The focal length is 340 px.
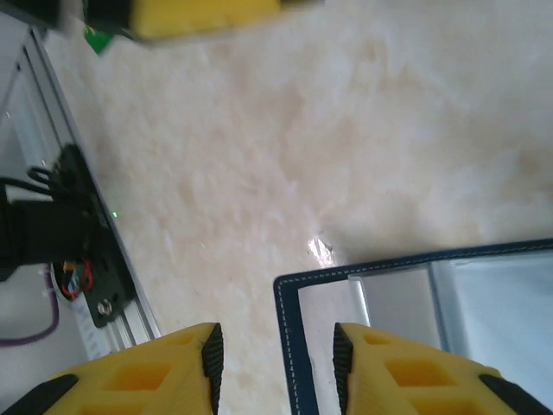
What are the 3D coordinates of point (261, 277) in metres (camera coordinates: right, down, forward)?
(-0.010, 0.044, 0.226)

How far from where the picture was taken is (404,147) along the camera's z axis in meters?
0.17

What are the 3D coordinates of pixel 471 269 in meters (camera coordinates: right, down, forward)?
(0.089, 0.027, 0.155)

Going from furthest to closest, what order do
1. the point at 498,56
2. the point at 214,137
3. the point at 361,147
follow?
the point at 214,137, the point at 361,147, the point at 498,56

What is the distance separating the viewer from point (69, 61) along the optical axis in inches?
15.34

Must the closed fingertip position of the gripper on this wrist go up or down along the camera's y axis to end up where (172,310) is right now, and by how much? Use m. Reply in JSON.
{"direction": "down", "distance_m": 0.047}

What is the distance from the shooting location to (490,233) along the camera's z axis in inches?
5.93

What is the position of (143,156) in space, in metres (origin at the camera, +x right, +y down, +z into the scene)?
(-0.120, -0.050, 0.305)

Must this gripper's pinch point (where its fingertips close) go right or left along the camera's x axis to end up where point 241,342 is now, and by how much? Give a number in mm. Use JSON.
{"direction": "left", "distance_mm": 25}

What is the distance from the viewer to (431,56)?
16.5 cm

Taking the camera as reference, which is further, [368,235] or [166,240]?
[166,240]

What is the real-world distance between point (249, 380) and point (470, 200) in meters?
0.18

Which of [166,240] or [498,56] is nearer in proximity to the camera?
[498,56]

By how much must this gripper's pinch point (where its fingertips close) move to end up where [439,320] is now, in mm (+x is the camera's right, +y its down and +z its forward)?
(76, 16, 65)

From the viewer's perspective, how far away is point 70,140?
1.274ft

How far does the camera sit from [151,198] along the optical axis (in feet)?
0.97

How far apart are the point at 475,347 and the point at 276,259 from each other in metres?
0.12

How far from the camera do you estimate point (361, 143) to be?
0.611 feet

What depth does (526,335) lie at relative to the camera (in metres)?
0.14

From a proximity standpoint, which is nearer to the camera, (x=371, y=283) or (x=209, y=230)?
(x=371, y=283)

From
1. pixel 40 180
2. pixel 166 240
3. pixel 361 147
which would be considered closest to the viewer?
pixel 361 147

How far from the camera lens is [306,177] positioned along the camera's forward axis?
0.21 meters

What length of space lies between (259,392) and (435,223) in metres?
0.16

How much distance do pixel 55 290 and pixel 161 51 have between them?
306 millimetres

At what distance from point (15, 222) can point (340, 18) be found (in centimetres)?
29.1

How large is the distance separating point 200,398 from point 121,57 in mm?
344

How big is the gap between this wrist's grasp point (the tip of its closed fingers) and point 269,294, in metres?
0.13
